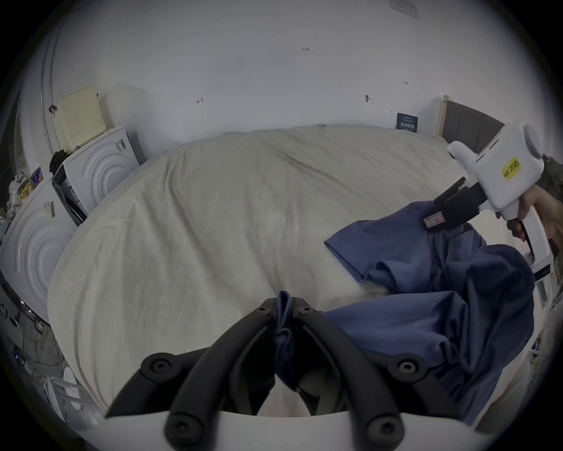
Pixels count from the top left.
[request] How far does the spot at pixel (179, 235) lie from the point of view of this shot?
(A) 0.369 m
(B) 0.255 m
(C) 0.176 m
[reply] B
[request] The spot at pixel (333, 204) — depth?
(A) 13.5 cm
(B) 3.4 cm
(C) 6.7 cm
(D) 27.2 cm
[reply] D
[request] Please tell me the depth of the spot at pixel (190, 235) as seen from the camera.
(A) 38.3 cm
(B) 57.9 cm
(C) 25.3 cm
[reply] C
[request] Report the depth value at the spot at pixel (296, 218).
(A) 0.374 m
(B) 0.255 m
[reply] B
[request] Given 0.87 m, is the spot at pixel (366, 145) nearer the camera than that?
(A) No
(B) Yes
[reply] B
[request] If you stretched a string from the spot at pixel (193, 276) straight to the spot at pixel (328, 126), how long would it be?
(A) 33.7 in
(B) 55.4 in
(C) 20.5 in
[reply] A
